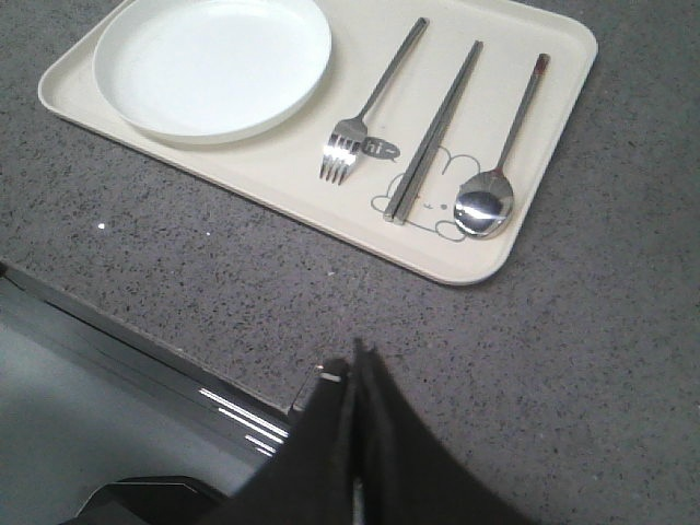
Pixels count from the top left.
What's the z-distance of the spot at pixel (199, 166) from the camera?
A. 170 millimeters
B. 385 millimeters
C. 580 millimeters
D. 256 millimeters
B

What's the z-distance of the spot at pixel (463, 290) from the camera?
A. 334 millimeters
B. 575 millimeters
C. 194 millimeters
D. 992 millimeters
A

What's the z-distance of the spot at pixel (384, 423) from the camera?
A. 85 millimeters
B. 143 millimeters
A

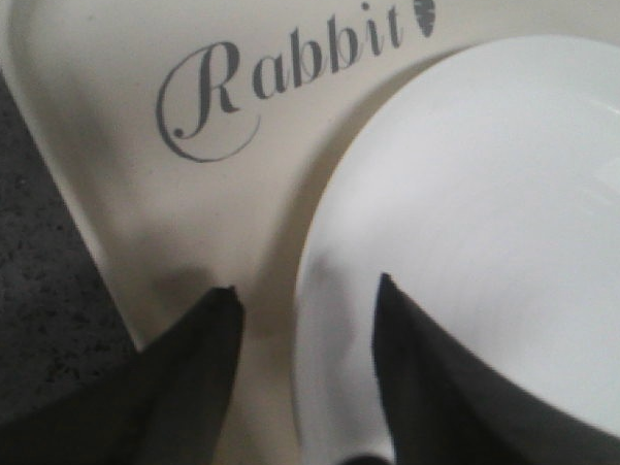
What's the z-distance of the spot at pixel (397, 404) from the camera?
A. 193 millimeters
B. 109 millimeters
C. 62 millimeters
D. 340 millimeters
B

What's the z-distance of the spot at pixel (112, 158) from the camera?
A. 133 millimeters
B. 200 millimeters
A

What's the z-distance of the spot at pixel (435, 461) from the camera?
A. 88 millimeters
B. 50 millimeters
A

